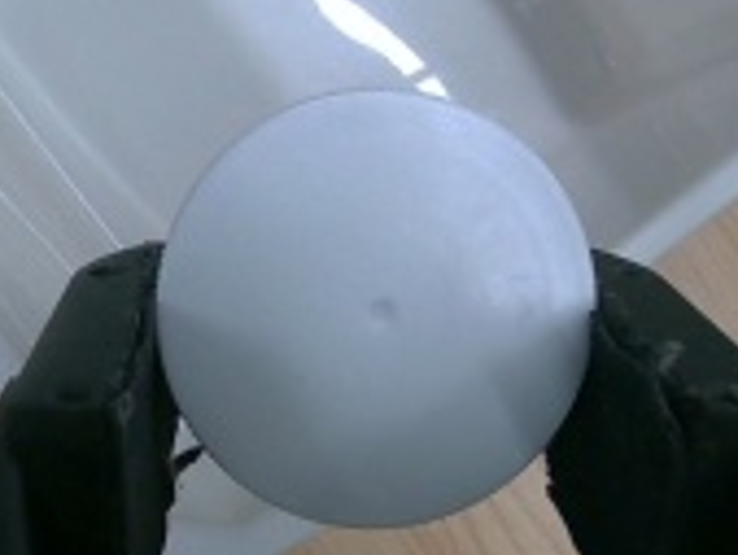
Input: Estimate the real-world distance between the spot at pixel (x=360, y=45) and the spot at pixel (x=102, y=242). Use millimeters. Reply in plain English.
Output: The distance separating the spot at pixel (x=360, y=45) and the spot at pixel (x=102, y=242) is roughly 93 mm.
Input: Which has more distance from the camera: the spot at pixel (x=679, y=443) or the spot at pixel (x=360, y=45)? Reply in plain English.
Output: Of the spot at pixel (x=360, y=45) and the spot at pixel (x=679, y=443), the one with the larger depth is the spot at pixel (x=360, y=45).
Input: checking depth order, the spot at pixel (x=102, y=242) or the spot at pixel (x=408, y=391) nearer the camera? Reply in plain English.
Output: Of the spot at pixel (x=102, y=242) and the spot at pixel (x=408, y=391), the one in front from the camera's view is the spot at pixel (x=408, y=391).
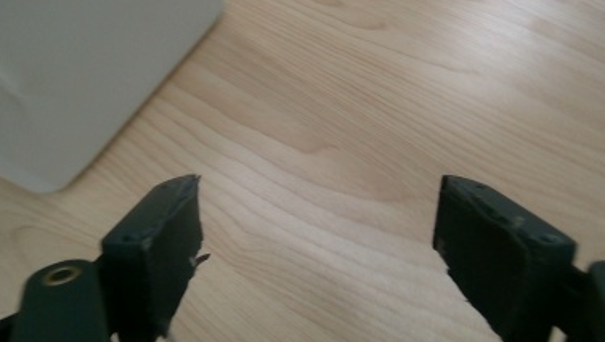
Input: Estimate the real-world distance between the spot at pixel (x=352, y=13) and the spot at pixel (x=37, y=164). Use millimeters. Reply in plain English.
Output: The distance separating the spot at pixel (x=352, y=13) and the spot at pixel (x=37, y=164) is roughly 197 mm.
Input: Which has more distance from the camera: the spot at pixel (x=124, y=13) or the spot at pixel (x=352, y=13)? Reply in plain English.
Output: Of the spot at pixel (x=352, y=13) and the spot at pixel (x=124, y=13), the one with the larger depth is the spot at pixel (x=352, y=13).
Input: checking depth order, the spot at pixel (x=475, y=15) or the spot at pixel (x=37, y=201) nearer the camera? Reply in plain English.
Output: Of the spot at pixel (x=475, y=15) and the spot at pixel (x=37, y=201), the one in front from the camera's view is the spot at pixel (x=37, y=201).
